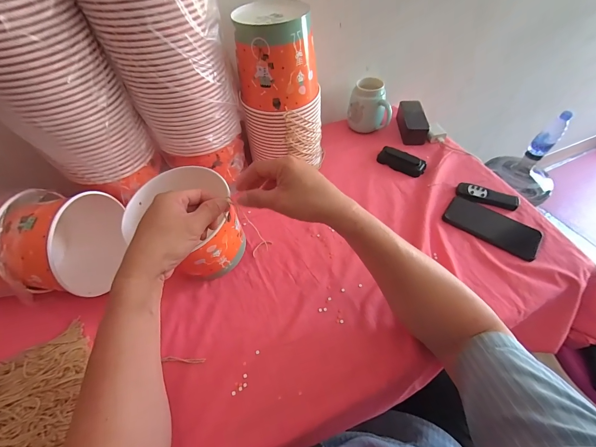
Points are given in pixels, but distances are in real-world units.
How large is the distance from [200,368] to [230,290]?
124 mm

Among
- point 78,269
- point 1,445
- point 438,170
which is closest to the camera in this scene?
point 1,445

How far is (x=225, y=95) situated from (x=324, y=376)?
471 mm

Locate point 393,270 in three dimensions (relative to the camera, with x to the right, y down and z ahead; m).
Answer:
(0.121, 0.060, 0.349)

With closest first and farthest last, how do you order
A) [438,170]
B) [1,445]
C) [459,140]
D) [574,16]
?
[1,445], [438,170], [574,16], [459,140]

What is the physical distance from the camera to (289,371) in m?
0.404

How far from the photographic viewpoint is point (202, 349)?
0.425m

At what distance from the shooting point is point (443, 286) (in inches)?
13.47

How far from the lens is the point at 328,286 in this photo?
48.2 cm

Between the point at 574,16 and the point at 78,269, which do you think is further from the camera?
the point at 574,16

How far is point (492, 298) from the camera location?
18.11 inches

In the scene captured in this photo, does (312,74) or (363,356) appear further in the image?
(312,74)

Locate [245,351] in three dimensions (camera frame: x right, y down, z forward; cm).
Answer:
(-8.0, 19.5, 42.2)

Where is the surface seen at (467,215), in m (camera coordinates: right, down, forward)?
(0.336, -0.017, 0.547)

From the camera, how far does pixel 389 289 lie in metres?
0.371

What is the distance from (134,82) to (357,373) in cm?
53.3

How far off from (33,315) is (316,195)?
601mm

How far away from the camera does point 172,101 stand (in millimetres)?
423

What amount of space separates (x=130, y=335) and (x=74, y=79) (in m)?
0.335

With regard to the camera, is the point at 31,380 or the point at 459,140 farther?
the point at 459,140

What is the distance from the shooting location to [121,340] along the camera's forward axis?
28.3cm

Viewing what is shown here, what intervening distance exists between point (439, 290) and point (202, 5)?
0.476m

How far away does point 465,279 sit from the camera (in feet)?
1.574
